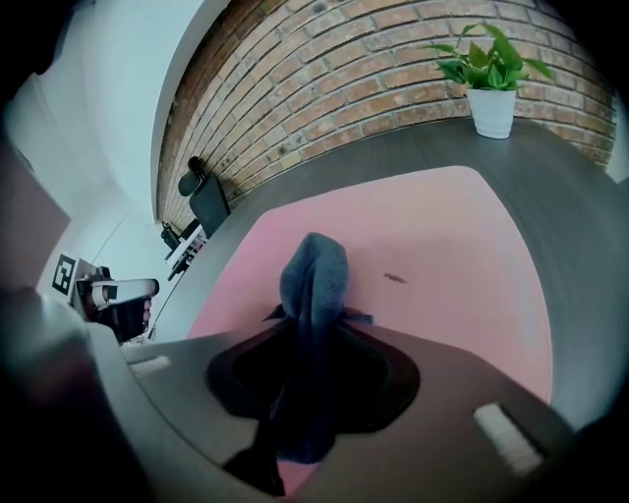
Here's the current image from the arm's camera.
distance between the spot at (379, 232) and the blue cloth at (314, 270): 9.0 centimetres
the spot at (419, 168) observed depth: 19.2 centimetres
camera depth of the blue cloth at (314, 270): 11.2 centimetres
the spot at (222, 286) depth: 25.5 centimetres
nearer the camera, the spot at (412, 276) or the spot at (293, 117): The spot at (412, 276)
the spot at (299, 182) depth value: 41.5 centimetres
